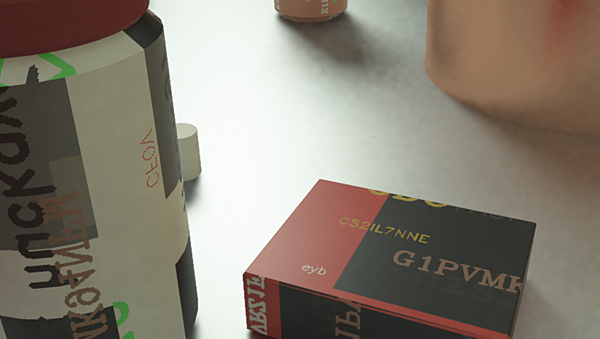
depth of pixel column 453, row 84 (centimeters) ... 40.4
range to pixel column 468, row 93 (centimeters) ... 39.4
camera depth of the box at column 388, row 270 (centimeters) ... 22.3
